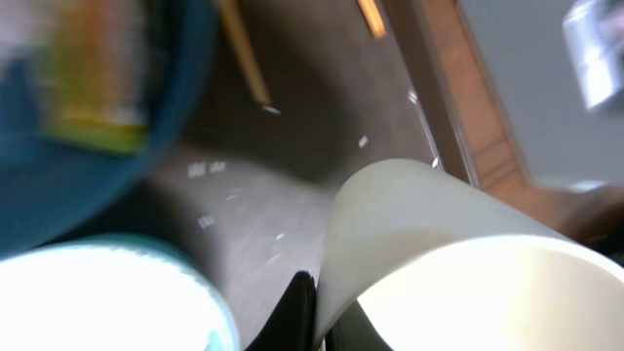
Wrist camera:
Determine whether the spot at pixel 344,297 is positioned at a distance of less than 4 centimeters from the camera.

Nope

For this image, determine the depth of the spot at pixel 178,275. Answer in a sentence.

The z-distance from the camera to the spot at pixel 178,275 is 12.9 centimeters.

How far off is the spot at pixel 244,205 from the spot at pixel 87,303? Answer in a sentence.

distance from the spot at pixel 87,303 to the spot at pixel 244,205 is roughly 9.0 centimeters

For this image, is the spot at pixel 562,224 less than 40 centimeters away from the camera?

Yep

